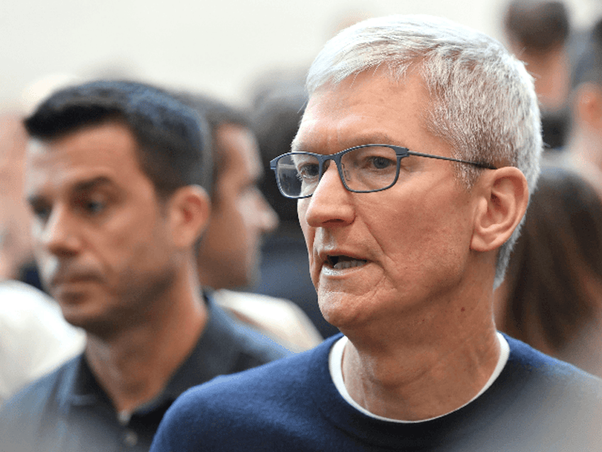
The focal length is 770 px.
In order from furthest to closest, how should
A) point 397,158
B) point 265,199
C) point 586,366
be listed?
point 265,199, point 586,366, point 397,158

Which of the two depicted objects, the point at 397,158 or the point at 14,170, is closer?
the point at 397,158

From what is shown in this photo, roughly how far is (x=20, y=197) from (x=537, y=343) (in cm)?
302

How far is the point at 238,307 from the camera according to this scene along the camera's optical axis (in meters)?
3.26

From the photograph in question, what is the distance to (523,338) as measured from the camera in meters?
2.30

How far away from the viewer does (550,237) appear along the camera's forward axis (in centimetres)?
235

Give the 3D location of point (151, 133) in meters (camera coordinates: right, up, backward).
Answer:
(-0.50, 0.31, -2.60)

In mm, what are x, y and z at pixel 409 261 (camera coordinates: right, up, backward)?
(219, -73, -1567)

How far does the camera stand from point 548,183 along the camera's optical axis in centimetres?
242

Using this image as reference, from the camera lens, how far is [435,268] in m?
1.58

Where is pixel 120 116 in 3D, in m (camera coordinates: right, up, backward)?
(-0.60, 0.37, -2.59)

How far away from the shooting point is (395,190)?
5.13 feet

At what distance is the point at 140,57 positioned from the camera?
8.22 metres

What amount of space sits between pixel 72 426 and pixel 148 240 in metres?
0.63

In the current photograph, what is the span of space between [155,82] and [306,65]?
12.6 feet

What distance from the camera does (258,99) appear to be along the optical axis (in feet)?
17.1

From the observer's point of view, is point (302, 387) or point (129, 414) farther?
point (129, 414)

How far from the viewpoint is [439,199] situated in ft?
5.17

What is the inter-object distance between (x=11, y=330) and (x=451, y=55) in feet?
7.14

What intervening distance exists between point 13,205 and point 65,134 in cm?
192

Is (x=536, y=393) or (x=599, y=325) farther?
(x=599, y=325)

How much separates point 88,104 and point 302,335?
4.13 ft

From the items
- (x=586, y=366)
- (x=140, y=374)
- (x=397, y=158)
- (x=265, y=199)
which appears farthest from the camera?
(x=265, y=199)
